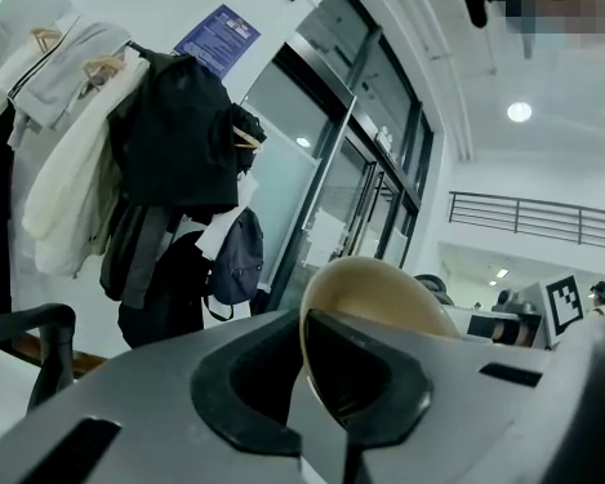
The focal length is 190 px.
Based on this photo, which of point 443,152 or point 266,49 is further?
point 443,152

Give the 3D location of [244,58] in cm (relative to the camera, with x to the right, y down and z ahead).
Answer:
(-32.7, -100.2, 77.4)

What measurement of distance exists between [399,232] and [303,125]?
243.1cm

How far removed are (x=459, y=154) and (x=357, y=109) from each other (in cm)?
426.9

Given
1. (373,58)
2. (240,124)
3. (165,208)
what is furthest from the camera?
(373,58)

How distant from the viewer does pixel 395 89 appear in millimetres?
2501

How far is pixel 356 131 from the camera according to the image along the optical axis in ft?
6.28

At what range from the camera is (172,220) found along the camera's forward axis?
546 millimetres

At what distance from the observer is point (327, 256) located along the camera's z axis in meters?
2.02

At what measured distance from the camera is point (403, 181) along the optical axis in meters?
2.70

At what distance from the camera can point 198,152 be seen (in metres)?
0.47

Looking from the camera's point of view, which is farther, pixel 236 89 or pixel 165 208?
pixel 236 89

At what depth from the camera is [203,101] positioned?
469 mm

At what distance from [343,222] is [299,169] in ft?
2.66

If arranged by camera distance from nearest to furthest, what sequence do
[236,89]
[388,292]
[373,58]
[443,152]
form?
[388,292] < [236,89] < [373,58] < [443,152]

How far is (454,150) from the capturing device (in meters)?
3.94

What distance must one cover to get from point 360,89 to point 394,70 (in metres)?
1.49

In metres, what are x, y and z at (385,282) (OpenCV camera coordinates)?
(0.060, 0.030, 0.137)

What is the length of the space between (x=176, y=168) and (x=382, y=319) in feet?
1.82

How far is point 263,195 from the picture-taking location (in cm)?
145.3

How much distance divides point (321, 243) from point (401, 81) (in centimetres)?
340.6

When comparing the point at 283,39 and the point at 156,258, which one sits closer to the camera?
the point at 156,258

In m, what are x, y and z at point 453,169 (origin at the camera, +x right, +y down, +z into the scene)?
(3.924, -1.757, 4.073)
